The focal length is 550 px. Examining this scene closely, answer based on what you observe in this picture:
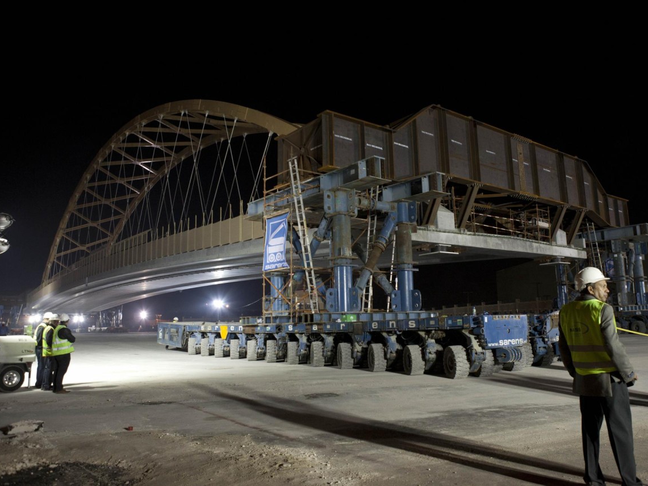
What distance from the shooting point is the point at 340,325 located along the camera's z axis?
1602 cm

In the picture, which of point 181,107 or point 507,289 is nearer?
point 181,107

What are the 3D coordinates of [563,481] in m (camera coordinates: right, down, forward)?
(2.02, 2.01, 4.64)

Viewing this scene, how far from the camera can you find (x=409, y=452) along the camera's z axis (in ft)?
18.7

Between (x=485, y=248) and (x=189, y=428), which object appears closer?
(x=189, y=428)

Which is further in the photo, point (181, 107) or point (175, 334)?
point (181, 107)

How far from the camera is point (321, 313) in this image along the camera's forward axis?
17938mm

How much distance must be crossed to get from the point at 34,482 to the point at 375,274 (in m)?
17.9

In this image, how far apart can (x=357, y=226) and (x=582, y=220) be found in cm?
1636

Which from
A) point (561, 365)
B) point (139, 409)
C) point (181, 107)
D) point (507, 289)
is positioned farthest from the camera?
point (507, 289)

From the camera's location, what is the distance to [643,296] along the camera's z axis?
114ft

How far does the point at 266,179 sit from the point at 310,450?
57.3 feet

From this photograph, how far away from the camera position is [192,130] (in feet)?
148

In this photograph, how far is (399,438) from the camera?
6.39 m

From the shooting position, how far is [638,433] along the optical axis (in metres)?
6.46

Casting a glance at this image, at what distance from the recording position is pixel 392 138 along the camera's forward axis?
2320 centimetres

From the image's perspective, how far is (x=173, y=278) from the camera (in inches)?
2095

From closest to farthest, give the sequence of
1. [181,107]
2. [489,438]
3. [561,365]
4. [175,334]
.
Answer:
1. [489,438]
2. [561,365]
3. [175,334]
4. [181,107]

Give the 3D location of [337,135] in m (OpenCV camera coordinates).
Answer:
(0.51, -4.16, 21.41)

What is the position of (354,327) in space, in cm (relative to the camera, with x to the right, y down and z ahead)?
(86, 241, 1565)

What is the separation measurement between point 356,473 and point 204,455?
167 centimetres

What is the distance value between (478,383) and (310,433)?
19.1ft

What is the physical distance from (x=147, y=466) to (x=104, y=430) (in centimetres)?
227
